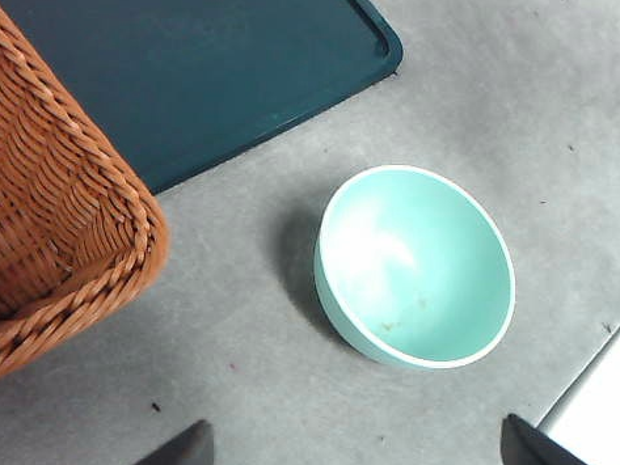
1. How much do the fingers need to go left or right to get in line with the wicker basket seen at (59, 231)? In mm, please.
146 millimetres to the left
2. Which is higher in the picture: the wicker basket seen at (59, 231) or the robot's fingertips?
the wicker basket seen at (59, 231)
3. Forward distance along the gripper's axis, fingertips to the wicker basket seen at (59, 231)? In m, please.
approx. 0.175 metres
